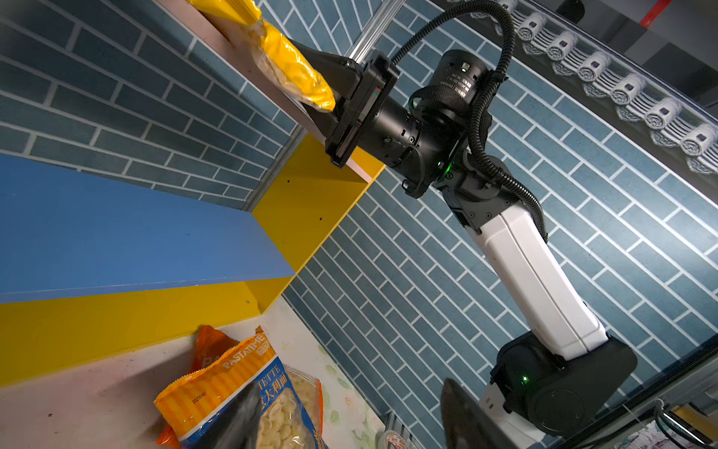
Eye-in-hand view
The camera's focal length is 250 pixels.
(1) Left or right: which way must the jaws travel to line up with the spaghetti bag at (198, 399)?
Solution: Pretty sure it's left.
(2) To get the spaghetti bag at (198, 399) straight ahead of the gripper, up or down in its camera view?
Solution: Down in the wrist-cam view.
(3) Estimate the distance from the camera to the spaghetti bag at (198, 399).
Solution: That's 31.5 centimeters.
